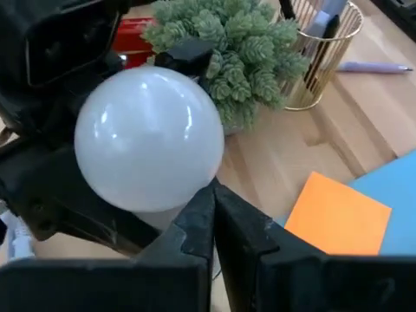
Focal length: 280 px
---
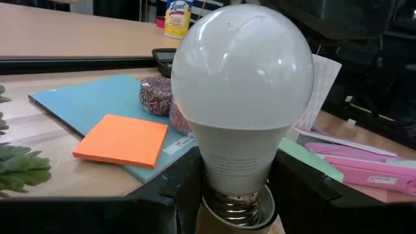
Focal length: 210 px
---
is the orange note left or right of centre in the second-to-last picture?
Right
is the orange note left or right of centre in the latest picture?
Left
